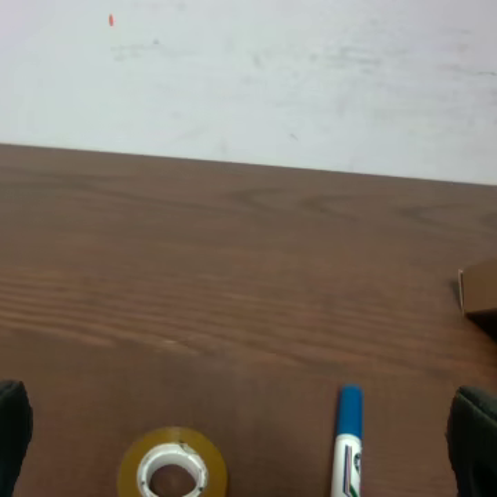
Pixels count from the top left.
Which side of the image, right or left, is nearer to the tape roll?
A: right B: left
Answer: B
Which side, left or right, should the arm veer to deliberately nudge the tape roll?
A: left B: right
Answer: A
